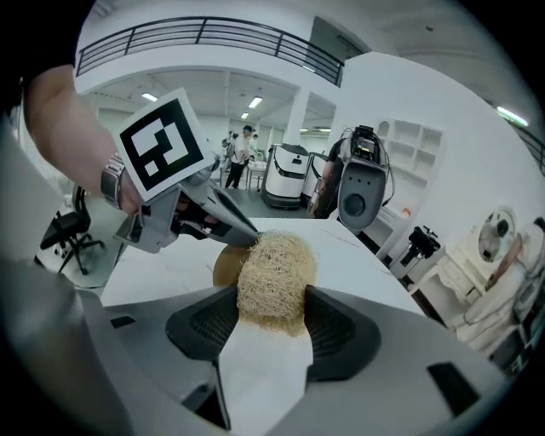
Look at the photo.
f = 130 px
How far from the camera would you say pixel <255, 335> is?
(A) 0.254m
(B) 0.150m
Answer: B
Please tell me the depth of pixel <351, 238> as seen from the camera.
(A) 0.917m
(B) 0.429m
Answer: B
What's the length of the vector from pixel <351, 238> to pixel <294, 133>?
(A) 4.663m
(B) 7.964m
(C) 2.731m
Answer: C
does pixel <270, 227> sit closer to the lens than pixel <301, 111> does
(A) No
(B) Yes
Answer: B
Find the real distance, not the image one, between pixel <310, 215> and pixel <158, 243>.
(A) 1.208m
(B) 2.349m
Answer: B
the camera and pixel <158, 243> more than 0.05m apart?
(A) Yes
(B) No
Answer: A
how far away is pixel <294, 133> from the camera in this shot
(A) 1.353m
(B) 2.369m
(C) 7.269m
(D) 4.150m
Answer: B
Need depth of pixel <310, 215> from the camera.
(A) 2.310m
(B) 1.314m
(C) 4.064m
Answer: A
